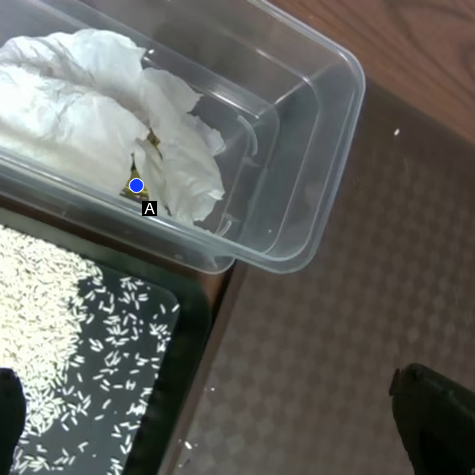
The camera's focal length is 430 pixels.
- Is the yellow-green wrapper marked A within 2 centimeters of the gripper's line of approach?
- No
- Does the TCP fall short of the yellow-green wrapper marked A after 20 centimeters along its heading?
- No
